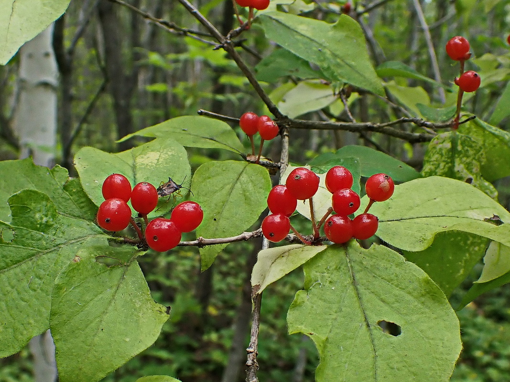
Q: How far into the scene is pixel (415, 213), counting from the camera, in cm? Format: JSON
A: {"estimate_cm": 11.8}
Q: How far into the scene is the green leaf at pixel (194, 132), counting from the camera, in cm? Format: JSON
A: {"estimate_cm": 15.2}
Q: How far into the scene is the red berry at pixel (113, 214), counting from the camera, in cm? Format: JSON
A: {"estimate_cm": 11.1}
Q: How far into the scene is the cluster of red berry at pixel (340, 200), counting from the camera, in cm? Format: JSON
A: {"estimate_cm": 11.1}
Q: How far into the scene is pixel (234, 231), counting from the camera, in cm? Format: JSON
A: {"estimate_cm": 12.3}
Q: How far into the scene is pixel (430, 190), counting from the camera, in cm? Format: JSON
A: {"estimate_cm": 12.2}
